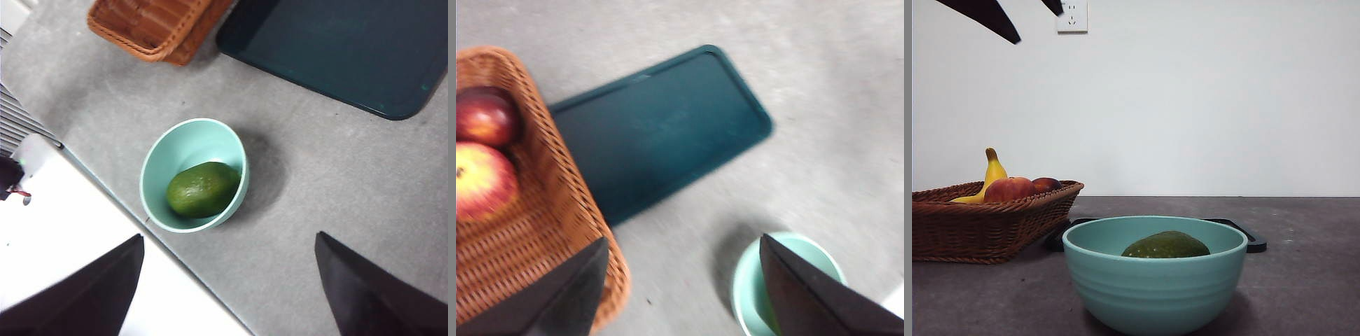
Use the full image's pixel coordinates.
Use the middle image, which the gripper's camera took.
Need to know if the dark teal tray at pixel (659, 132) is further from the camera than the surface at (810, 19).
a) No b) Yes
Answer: a)
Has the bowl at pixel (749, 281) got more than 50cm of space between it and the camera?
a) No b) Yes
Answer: a)
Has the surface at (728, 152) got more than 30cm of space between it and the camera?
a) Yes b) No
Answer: a)
